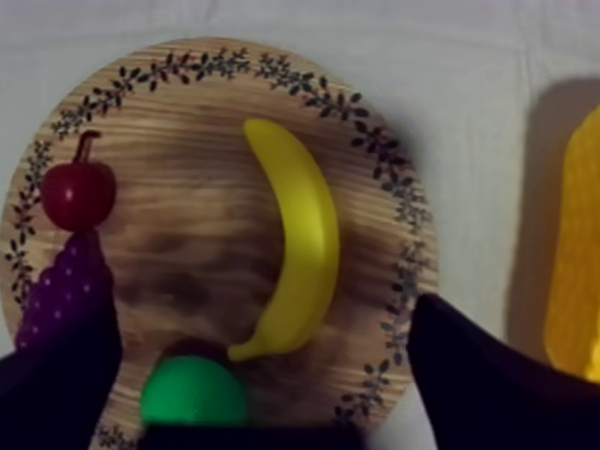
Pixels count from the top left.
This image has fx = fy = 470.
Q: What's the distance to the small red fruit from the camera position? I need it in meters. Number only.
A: 0.258
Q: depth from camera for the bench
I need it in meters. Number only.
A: can't see any bench
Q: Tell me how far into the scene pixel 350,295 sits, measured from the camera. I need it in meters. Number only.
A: 0.281
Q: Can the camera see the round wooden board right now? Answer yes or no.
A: yes
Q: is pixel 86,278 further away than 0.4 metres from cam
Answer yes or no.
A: no
